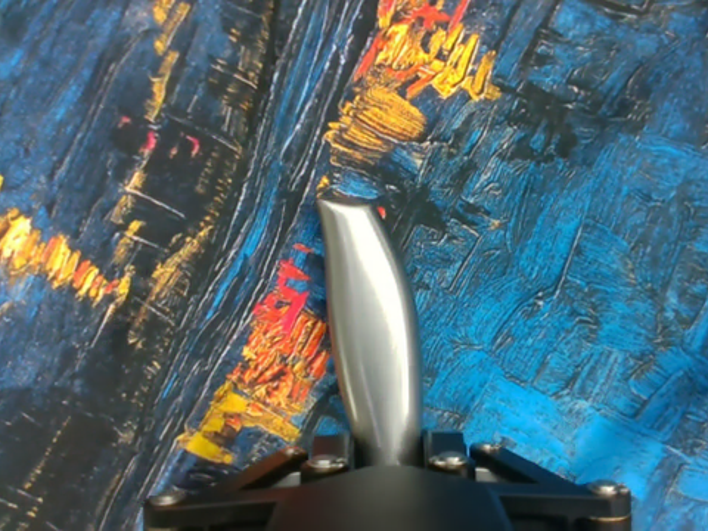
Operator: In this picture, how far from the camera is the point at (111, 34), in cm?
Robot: 26.8
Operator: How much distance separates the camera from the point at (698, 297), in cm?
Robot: 25.0
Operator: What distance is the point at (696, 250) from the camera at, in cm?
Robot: 25.0
